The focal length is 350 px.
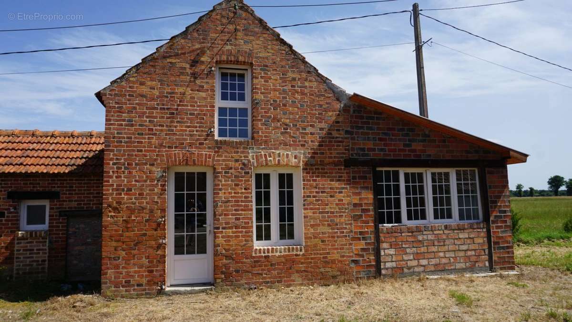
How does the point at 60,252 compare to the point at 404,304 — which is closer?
the point at 404,304

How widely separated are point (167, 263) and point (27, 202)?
3.91m

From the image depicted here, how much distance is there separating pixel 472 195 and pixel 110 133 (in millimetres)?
8027

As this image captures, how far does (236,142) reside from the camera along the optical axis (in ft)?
23.0

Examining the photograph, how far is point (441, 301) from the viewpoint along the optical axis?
20.0ft

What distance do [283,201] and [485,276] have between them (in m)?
4.82

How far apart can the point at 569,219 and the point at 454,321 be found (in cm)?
1470

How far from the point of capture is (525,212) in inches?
1083

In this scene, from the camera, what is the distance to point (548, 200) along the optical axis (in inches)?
2180

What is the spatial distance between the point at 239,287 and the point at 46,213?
484 centimetres

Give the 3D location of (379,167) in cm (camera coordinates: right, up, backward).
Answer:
(206, -14, -764)

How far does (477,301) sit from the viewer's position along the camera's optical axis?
6102mm

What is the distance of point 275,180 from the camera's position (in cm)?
730

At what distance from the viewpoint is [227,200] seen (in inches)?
270

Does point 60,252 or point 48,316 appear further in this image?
point 60,252

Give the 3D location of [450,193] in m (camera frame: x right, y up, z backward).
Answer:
(3.83, -0.77, -8.10)

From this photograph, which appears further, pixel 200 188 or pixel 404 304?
pixel 200 188

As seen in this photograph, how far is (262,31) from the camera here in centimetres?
748

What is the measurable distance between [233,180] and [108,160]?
2360 millimetres

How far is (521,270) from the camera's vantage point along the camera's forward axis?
8.30 metres

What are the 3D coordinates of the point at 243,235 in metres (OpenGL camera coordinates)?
(-0.83, -1.47, -6.84)
